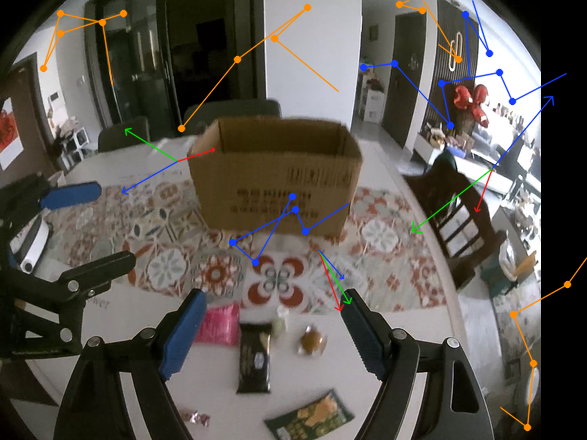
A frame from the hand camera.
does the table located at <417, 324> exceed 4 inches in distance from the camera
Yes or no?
yes
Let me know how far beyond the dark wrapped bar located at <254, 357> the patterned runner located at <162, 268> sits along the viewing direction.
3.7 inches
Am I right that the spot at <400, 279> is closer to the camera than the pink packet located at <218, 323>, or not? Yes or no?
no
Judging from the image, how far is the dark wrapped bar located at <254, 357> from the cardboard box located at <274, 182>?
8.6 inches
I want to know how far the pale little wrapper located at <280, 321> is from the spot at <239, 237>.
6.3 inches
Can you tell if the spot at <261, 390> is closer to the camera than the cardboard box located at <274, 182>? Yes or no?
yes
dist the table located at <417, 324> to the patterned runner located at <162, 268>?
16.1 inches
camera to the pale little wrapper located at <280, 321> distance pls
9.5 inches
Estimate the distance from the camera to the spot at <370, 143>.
24.0 inches
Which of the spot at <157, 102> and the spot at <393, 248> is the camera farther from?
the spot at <157, 102>
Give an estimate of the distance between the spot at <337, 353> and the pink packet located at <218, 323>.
6.0 inches
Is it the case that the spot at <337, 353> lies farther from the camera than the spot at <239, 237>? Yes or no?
no
